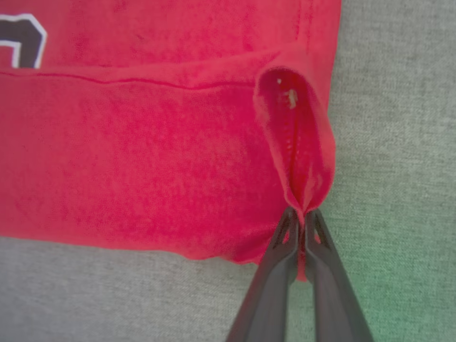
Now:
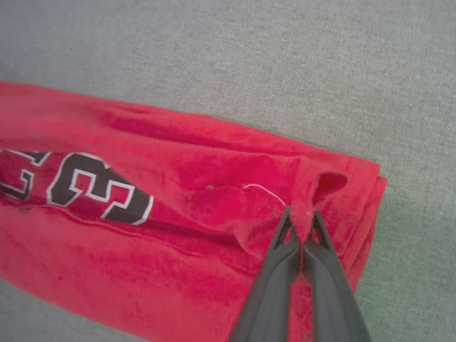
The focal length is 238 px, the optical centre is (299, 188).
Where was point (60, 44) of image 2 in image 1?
out of view
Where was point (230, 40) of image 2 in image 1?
out of view
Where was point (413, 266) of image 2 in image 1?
[414, 202]
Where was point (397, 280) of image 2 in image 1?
[396, 225]
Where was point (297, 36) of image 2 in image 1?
out of view
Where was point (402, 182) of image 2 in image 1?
[384, 85]
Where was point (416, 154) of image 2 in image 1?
[399, 38]
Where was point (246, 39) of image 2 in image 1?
out of view
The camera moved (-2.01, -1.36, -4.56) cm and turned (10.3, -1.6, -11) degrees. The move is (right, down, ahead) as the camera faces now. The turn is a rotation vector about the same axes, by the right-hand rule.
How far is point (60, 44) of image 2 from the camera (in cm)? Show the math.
Match in image 1: out of view, so can't triangulate
Depth ~ 20.0 cm
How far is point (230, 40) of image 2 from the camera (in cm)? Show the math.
Match in image 1: out of view, so can't triangulate
Depth ~ 18.4 cm
